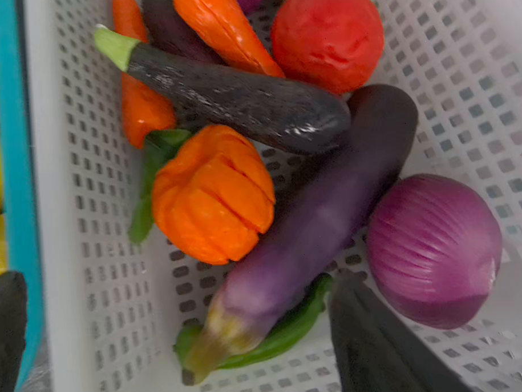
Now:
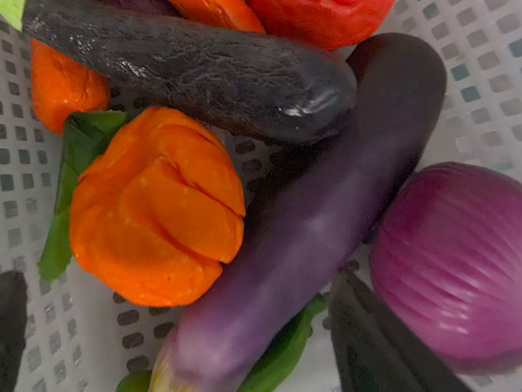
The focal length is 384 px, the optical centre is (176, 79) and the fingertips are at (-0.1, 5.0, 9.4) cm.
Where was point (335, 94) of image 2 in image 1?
[335, 118]
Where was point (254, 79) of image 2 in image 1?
[281, 106]
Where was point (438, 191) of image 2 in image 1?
[411, 189]
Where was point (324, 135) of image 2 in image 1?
[329, 146]
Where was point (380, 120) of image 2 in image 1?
[370, 142]
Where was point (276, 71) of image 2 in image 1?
[295, 101]
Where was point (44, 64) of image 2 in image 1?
[133, 96]
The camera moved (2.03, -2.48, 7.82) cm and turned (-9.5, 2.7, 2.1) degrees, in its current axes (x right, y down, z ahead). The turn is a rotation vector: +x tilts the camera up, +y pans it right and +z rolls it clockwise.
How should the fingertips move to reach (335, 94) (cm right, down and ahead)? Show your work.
Same point in image 1: (335, 118)
Lens distortion: small
Without the rotation = (335, 118) rotated by (9.5, -2.7, -2.1) degrees = (314, 49)
Shift in y = 49 - 94 = -45 px
Pixels from centre = 49 - 79 = -30 px
Depth = (focal length × move down - pixels from centre × move ahead) / shift = (384 × (-2.48) - (-30) × 7.82) / (-45) = (-952.32 - (-234.6)) / (-45) = -717.72 / (-45) = 15.9 cm
Right of the camera = (x - centre x) × depth / focal length = (335 - 176) × 15.9 / 384 = 6.6 cm
Down from the camera = (y - centre y) × depth / focal length = (94 - 79) × 15.9 / 384 = 0.6 cm
From the fingertips = (right, down, depth) - fingertips = (6.6, 0.6, 15.9) - (-0.1, 5.0, 9.4) = (6.7, -4.4, 6.5) cm
Would the fingertips close on that exact spot? no
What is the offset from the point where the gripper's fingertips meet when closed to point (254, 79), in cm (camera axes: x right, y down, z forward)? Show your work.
Same point in image 1: (281, 106)
Lens distortion: small
Without the rotation = (281, 106) rotated by (9.5, -2.7, -2.1) degrees = (262, 39)
Shift in y = 39 - 79 = -40 px
Pixels from centre = 39 - 79 = -40 px
Depth = (focal length × move down - pixels from centre × move ahead) / shift = (384 × (-2.48) - (-40) × 7.82) / (-40) = (-952.32 - (-312.8)) / (-40) = -639.52 / (-40) = 16.0 cm
Right of the camera = (x - centre x) × depth / focal length = (254 - 176) × 16.0 / 384 = 3.2 cm
Down from the camera = (y - centre y) × depth / focal length = (79 - 79) × 16.0 / 384 = 0.0 cm
From the fingertips = (right, down, depth) - fingertips = (3.2, 0.0, 16.0) - (-0.1, 5.0, 9.4) = (3.3, -5.0, 6.6) cm
Would the fingertips close on that exact spot? no
